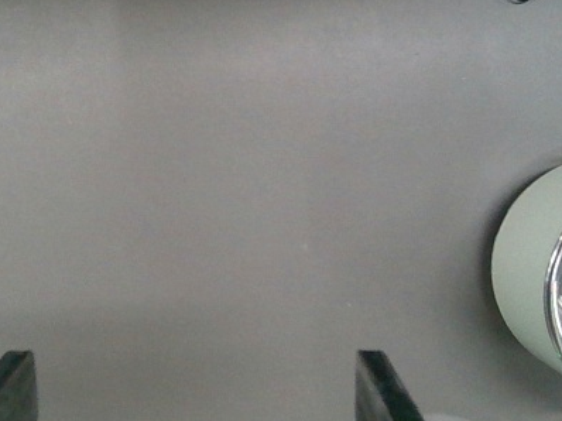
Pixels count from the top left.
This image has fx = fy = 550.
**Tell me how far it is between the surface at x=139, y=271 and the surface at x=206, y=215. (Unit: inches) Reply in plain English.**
About 4.1 inches apart.

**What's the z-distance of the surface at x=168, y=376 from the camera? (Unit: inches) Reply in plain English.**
Roughly 25.8 inches from the viewpoint.

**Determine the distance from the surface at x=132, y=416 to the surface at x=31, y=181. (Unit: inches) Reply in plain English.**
Looks like 12.1 inches.

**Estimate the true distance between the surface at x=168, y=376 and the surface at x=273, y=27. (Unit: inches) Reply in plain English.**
About 16.8 inches.

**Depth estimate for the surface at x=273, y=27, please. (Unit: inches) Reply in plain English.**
24.0 inches.

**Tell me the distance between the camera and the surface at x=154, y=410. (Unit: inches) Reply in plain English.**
It's 26.0 inches away.

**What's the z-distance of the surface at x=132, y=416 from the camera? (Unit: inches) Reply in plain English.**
Depth: 26.0 inches.

